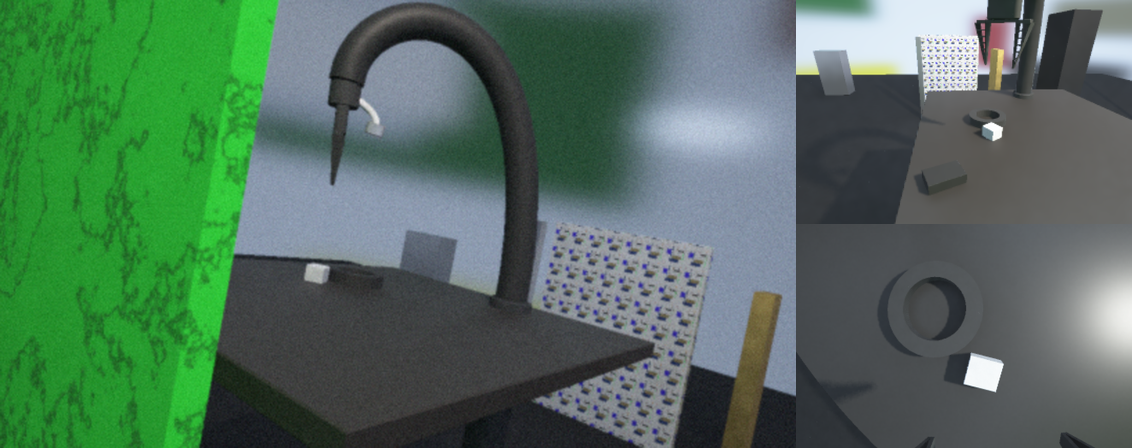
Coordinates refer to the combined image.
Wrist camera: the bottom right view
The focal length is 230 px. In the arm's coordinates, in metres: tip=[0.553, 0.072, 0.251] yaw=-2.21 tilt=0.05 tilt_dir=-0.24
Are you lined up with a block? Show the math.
Block: pixel (983, 372)
Spot straight below the gripper: (986, 376)
Gap right in the image ≈ -0.003 m
Gap up in the image ≈ 0.004 m
Image right, in the arm's axes = (cos(yaw), sin(yaw)) = (cos(-2.21), sin(-2.21)) = (-0.597, -0.803)
Image up, in the arm's axes = (-sin(yaw), cos(yaw)) = (0.803, -0.597)
Move = gap right × image right + gap up × image up = -0.003 × (-0.597, -0.803) + 0.004 × (0.803, -0.597) = (0.005, 0.000) m
New position = tip + move = (0.553, 0.072) + (0.005, 0.000) = (0.558, 0.072) m
Length of the move = √(0.005² + 0.000²) = 0.005 m
Lined up (within 0.02 m)? 0.005 < 0.02, so yes
